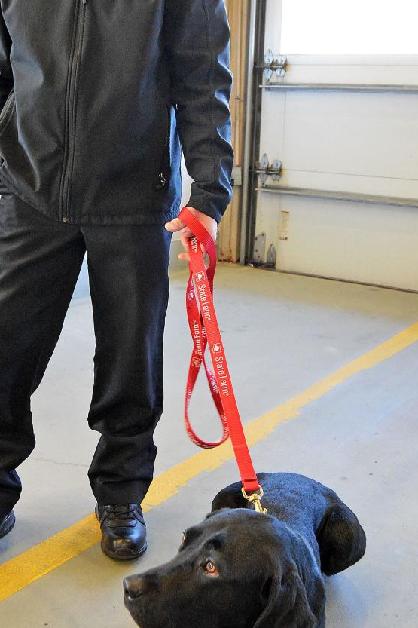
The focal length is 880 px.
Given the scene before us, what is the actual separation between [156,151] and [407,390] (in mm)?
2094

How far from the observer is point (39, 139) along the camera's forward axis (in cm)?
217

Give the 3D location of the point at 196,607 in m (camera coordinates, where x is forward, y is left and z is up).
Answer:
(1.49, 0.02, -0.49)

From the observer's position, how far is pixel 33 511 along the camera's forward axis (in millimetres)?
2647

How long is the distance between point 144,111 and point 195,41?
0.22 metres

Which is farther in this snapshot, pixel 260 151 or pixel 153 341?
pixel 260 151

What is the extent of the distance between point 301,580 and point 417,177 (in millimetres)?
4544

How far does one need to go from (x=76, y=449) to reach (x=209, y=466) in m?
0.48

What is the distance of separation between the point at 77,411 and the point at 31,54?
166 cm

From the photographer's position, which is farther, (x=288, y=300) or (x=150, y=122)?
(x=288, y=300)

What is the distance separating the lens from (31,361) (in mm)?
2326

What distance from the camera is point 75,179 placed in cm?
217

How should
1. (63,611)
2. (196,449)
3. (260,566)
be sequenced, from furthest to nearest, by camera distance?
(196,449) > (63,611) > (260,566)

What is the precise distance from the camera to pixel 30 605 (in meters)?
2.16

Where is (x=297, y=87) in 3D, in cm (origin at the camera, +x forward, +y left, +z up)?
(609, -60, 156)

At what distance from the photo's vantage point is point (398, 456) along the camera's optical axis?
10.5ft

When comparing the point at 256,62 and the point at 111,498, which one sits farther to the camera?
the point at 256,62

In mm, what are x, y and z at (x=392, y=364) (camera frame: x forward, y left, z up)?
(4295, -875, -242)

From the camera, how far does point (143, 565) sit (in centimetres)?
238

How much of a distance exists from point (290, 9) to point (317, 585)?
5127 mm

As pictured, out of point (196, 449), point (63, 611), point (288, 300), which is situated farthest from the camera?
point (288, 300)

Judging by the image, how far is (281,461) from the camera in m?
3.09

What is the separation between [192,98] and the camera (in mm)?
2261
